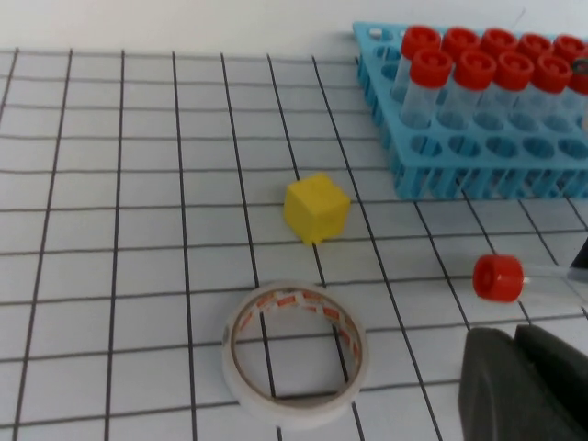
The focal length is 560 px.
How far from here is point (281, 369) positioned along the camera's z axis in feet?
1.187

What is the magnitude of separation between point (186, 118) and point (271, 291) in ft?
0.720

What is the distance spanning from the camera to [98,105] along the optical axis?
1.697ft

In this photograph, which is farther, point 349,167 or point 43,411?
point 349,167

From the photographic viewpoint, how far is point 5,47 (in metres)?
0.553

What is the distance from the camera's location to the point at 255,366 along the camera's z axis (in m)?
0.361

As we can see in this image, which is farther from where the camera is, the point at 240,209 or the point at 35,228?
the point at 240,209

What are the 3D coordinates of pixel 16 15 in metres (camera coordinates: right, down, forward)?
(-0.264, -0.200, 0.532)

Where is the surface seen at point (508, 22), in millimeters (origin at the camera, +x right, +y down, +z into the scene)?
(230, -222, 612)

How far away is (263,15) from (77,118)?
0.211 m

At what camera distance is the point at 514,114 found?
461 mm

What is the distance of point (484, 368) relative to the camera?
0.099 meters

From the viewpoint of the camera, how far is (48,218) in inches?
16.51

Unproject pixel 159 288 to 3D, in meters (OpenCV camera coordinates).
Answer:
(-0.096, 0.044, 0.391)

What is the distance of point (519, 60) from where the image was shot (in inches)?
16.97

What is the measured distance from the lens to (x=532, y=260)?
46.0 centimetres

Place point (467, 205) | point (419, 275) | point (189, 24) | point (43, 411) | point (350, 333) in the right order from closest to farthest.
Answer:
point (43, 411), point (350, 333), point (419, 275), point (467, 205), point (189, 24)

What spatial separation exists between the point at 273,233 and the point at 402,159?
11.9 cm

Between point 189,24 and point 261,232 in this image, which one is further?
point 189,24

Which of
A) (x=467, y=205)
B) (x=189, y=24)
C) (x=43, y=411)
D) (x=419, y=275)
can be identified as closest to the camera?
(x=43, y=411)

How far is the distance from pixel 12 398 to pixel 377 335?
0.757 ft

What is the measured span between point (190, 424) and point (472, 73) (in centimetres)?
31.3

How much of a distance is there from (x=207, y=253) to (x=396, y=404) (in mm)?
172
